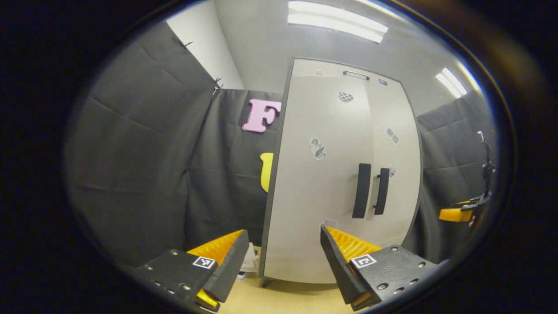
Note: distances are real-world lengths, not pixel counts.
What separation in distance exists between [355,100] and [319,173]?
406 millimetres

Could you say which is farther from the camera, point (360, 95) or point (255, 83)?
point (255, 83)

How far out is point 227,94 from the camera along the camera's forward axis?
5.262 feet

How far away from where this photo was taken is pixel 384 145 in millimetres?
501

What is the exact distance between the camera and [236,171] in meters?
1.397

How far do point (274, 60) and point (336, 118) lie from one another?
3.153m

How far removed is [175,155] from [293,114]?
1.203m

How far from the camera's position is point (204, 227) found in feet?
3.976

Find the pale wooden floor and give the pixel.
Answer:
(284, 299)

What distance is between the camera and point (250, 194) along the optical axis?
1355mm

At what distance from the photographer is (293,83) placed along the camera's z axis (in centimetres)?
63.2

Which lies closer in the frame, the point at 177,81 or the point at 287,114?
the point at 287,114

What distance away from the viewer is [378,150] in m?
0.498

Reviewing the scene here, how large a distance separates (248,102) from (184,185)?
129.4 cm

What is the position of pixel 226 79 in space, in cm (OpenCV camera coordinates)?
(-115.8, -195.1, 256.6)

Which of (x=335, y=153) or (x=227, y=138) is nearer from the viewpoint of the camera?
(x=335, y=153)

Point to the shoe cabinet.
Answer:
(338, 175)

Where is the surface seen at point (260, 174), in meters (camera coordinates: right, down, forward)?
(-0.184, 0.199, 1.414)

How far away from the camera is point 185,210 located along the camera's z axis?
1.177 metres
